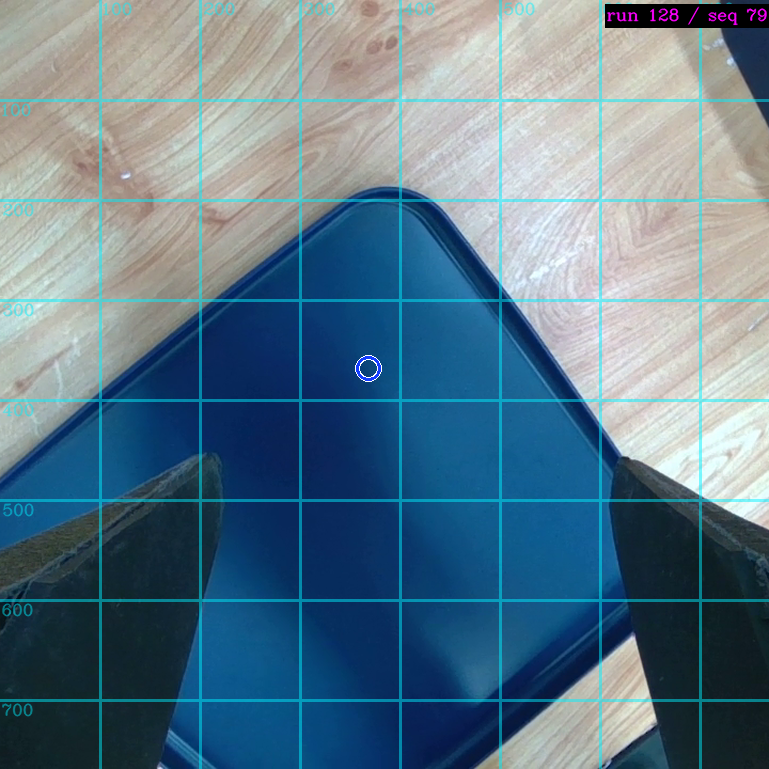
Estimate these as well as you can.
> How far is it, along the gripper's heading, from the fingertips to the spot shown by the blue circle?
The spot shown by the blue circle: 7.0 centimeters.
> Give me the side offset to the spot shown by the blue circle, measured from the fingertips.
1.6 centimeters left or so.
